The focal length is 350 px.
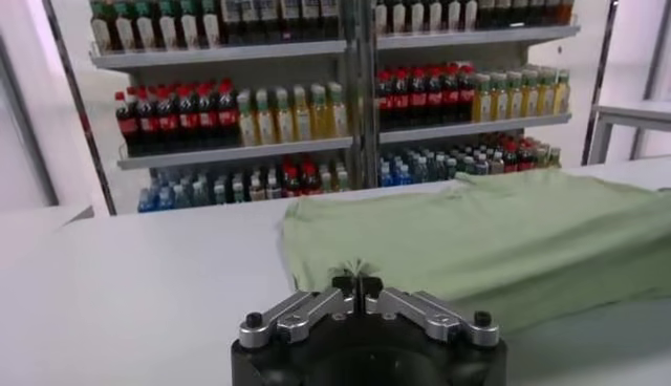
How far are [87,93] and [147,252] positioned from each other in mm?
1046

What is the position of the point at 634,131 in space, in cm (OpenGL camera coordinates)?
(184.7, 40.4, -212.5)

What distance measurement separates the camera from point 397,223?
48.2 centimetres

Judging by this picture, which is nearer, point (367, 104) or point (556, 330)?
point (556, 330)

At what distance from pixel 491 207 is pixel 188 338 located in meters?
0.438

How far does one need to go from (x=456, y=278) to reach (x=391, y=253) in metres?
0.085

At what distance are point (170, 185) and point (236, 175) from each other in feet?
0.886

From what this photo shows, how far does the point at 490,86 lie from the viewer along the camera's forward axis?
1440mm

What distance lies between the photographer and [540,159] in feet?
4.981

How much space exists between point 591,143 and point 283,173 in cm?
126.4

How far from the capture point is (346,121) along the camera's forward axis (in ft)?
4.488

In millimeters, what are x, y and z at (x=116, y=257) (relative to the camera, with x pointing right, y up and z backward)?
(-288, -79, -443)

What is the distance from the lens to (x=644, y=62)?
2.052m

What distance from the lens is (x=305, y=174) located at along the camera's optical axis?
4.662 ft

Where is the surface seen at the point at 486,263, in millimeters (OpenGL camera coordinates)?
(163, -74, -377)

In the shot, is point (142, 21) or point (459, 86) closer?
point (142, 21)

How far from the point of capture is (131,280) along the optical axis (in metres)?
0.394

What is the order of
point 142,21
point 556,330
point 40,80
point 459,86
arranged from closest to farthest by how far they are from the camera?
point 556,330
point 142,21
point 459,86
point 40,80

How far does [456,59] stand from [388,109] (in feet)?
1.793

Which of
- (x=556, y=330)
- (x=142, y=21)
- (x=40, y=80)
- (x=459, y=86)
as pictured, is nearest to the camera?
(x=556, y=330)

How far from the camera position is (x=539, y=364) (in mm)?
268

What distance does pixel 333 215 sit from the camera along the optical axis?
1.700ft

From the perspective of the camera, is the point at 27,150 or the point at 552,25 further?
the point at 27,150
